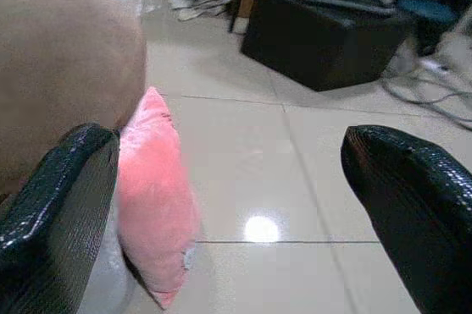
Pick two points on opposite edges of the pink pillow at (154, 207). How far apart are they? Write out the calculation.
True size ≈ 36.2 cm
Edge pixels: (131, 120), (177, 292)
Apparent size = √((177 − 131)² + (292 − 120)²) = 178 px
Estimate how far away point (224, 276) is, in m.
0.781
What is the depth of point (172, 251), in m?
0.648
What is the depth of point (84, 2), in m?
0.794
